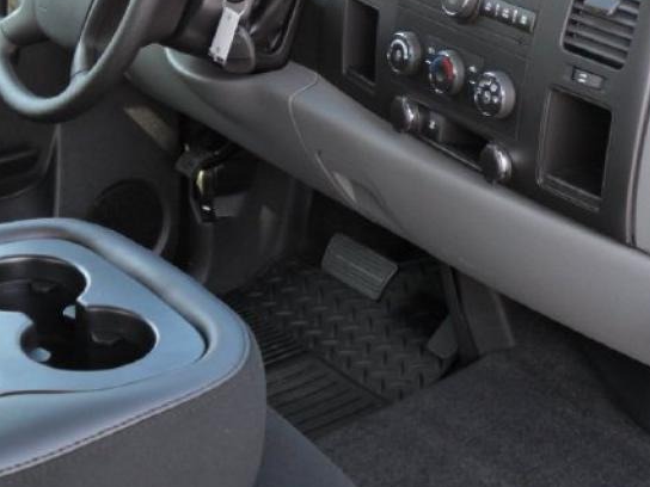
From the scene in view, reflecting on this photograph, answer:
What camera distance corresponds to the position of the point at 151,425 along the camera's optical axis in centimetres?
115

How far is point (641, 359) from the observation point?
1.86m

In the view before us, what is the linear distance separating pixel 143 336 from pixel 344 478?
258mm

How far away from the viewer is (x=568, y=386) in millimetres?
2463

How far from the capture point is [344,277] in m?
2.75

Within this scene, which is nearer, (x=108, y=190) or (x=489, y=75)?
(x=489, y=75)

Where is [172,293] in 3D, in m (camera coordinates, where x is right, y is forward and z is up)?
(-0.16, 1.38, -0.05)

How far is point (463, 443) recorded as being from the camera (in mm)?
2339

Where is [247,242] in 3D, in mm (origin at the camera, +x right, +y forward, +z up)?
(-166, 2812, 1)

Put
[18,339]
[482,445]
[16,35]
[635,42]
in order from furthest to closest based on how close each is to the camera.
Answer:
1. [482,445]
2. [16,35]
3. [635,42]
4. [18,339]

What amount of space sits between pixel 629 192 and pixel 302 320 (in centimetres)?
116

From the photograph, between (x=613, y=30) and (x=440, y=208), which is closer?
(x=613, y=30)

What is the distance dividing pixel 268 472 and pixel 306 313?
1.37 m

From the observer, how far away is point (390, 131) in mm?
2045

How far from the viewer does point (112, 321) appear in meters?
1.34

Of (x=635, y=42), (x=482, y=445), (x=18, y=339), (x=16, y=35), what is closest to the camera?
(x=18, y=339)

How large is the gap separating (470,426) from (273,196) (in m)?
0.71

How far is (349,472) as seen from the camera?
227 cm

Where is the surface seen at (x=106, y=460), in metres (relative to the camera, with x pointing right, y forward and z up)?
(-0.19, 1.12, -0.18)

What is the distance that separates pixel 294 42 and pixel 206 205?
0.59 m

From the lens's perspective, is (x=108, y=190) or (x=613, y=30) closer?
(x=613, y=30)

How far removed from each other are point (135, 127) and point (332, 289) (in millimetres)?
532

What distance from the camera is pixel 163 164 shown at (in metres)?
2.72
